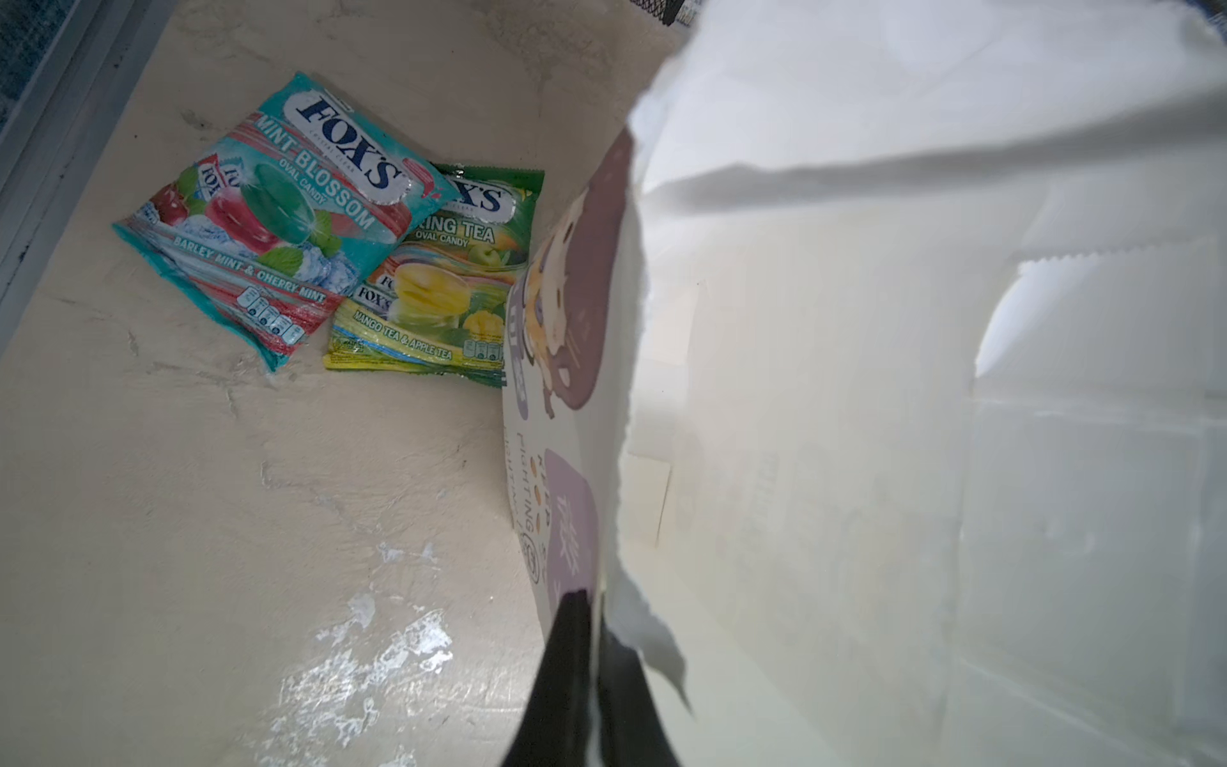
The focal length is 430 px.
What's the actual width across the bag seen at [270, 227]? 15.5 cm.
